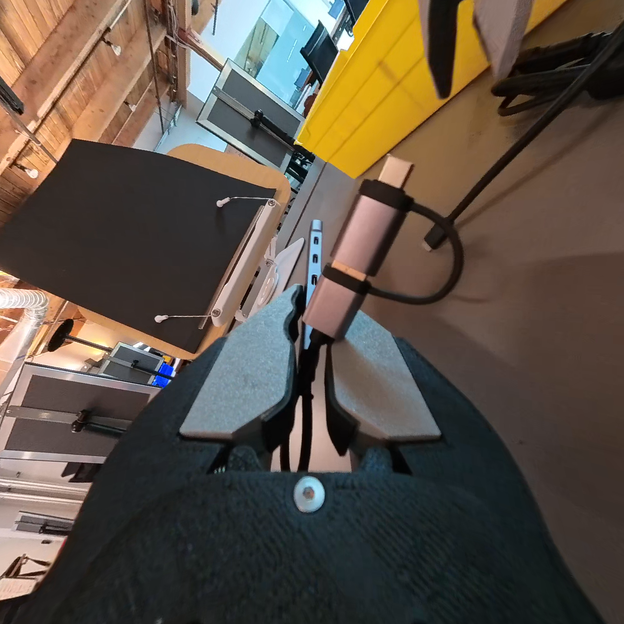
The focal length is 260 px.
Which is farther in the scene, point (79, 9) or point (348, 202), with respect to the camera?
point (79, 9)

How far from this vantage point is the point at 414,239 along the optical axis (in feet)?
0.72

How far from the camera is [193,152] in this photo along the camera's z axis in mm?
460

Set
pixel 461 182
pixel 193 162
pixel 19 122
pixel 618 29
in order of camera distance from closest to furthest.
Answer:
pixel 618 29 < pixel 461 182 < pixel 193 162 < pixel 19 122

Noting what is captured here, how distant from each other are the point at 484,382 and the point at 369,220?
0.339 ft

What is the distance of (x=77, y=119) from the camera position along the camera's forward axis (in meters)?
4.09

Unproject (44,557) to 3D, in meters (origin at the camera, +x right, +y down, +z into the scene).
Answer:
(-3.958, 3.636, 3.877)

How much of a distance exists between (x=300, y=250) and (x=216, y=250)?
15.0 centimetres

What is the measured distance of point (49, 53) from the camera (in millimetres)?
3049

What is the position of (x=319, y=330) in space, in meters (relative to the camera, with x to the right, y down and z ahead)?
(0.003, 0.006, 0.091)

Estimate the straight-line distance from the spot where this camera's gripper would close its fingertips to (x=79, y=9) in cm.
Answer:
547.2

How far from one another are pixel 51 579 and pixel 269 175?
0.49 m

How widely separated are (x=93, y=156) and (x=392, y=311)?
2.058 ft

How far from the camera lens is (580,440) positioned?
0.09 m

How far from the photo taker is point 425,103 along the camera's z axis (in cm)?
27.5

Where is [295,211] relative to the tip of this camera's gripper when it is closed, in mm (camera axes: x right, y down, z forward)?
(-42, -253, 543)

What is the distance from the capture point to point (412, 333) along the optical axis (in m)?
0.18

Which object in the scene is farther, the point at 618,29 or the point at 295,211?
the point at 295,211

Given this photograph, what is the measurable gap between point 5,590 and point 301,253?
4.91 m

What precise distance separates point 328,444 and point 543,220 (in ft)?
0.63

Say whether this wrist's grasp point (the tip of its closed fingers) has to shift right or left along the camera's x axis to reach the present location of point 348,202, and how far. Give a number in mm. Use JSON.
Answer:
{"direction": "right", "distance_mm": 55}

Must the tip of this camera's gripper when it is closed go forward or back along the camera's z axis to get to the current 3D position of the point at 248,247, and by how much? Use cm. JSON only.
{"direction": "forward", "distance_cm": 23.4}

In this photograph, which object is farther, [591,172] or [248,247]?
[248,247]

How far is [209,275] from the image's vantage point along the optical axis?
395 mm

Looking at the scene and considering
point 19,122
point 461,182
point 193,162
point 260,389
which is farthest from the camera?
point 19,122

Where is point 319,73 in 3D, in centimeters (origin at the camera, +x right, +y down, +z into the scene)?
(6.8, -203.1, 223.1)

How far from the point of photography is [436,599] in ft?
0.13
